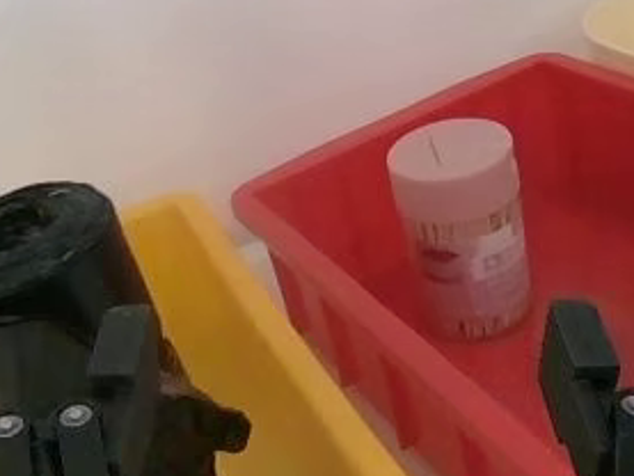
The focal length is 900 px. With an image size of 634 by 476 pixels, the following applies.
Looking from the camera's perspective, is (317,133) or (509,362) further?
(317,133)

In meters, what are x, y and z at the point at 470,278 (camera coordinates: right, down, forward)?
(0.065, 0.017, 0.381)

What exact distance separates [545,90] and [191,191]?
7.64 inches

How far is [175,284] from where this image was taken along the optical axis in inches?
16.38

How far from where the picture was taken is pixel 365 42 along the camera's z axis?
487 millimetres

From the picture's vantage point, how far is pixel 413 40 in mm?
500

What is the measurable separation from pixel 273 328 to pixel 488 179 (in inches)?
4.26

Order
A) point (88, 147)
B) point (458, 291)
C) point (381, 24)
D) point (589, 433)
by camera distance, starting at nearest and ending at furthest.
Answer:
point (589, 433) < point (458, 291) < point (88, 147) < point (381, 24)

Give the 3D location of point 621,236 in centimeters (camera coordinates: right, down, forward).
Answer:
(15.1, -0.1, 44.4)

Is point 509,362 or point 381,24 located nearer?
point 509,362

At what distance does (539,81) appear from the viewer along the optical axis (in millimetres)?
474

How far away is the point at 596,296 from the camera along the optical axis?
408 millimetres

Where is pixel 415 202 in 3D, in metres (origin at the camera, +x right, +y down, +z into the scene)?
(0.040, -0.014, 0.368)

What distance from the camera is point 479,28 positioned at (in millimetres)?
515

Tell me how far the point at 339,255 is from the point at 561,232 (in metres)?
0.117

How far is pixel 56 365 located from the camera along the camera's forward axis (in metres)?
0.190

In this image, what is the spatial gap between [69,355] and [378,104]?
33.9 cm

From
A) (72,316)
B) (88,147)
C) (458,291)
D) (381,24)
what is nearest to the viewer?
(72,316)

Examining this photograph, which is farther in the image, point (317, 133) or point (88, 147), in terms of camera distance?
point (317, 133)

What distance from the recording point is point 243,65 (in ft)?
1.509

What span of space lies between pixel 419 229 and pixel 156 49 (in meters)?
0.161

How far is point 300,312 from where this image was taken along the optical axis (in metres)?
0.397

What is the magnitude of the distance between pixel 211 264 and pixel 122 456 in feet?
0.745
